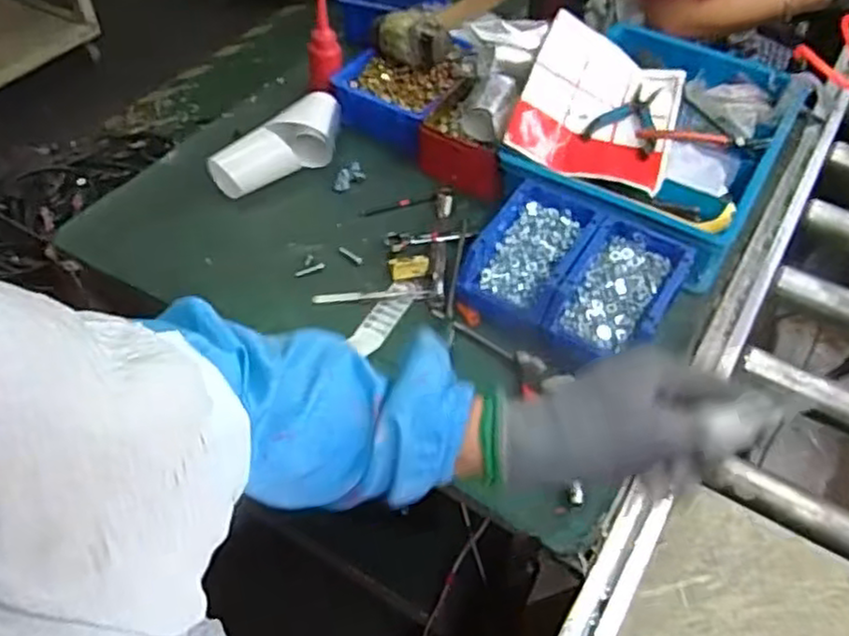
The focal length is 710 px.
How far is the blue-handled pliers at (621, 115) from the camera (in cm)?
91.6
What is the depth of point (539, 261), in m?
0.764
